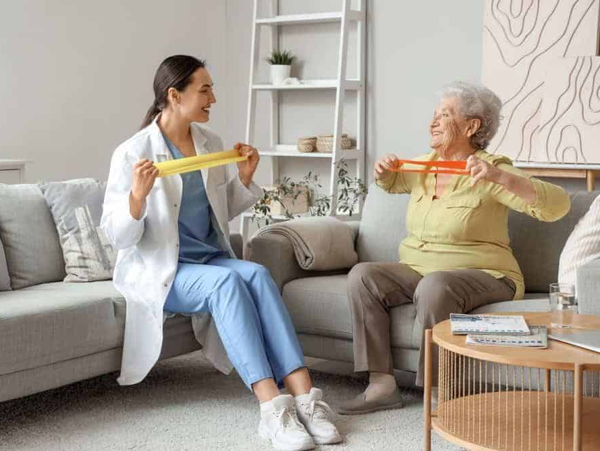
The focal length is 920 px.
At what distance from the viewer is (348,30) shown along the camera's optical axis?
5.72m

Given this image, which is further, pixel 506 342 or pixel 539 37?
pixel 539 37

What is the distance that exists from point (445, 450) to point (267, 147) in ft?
12.1

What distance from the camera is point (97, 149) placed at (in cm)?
555

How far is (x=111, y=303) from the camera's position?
3.16 m

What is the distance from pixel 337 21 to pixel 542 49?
4.62 ft

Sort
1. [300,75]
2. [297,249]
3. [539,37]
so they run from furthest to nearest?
[300,75]
[539,37]
[297,249]

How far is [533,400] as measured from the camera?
260 cm

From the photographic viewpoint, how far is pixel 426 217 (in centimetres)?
333

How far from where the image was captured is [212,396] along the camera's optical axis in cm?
342

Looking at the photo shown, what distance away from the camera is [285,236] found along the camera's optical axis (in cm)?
359

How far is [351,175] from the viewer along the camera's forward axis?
581 centimetres

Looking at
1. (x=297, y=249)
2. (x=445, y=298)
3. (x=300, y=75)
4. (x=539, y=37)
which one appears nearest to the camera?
(x=445, y=298)

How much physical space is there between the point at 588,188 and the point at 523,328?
2552 millimetres

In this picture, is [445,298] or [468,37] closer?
[445,298]

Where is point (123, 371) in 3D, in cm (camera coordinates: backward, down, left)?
(-318, 51, 61)

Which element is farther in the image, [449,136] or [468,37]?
[468,37]

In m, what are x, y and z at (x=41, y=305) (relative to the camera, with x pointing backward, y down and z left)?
(-2.96, 0.26, 0.84)

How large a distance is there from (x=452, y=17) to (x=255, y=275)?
111 inches

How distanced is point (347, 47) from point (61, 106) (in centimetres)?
175

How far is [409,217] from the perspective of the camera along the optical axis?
135 inches

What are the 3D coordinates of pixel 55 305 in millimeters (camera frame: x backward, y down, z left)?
(-2983, 263, 801)

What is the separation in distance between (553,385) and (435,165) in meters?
0.86
